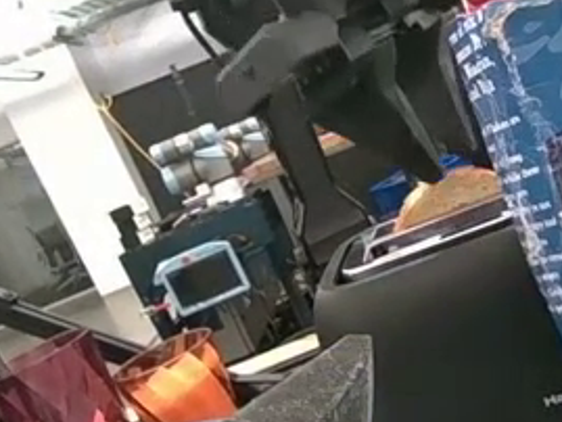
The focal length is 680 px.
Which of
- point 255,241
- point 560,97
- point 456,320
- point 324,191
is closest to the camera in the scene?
point 560,97

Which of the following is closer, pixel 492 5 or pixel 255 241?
pixel 492 5

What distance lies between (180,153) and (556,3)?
2955mm

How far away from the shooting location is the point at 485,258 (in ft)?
0.901

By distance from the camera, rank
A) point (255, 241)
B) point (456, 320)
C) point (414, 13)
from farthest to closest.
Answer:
point (255, 241) > point (414, 13) > point (456, 320)

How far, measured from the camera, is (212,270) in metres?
2.782

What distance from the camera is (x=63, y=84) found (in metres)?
4.877

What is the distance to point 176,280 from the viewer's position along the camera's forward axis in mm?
2789

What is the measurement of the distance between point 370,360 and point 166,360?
561 millimetres

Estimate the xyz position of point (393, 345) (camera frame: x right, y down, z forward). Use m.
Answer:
(0.049, 0.059, 0.288)

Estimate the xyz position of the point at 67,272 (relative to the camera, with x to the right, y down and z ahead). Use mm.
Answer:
(-1385, 424, 4888)

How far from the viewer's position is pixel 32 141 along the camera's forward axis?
192.89 inches

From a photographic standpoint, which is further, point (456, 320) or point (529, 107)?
point (456, 320)

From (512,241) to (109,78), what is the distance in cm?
483.2

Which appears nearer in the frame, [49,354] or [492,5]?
[492,5]

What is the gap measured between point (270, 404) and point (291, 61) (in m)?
0.215

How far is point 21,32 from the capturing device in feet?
15.493

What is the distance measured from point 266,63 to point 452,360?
147mm

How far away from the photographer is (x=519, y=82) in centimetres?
21.5

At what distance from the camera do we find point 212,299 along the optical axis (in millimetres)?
2752

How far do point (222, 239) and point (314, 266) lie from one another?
86.21 inches

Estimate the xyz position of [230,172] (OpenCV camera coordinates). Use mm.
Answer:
(-197, -162, 3010)

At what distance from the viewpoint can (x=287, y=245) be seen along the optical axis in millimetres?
2922
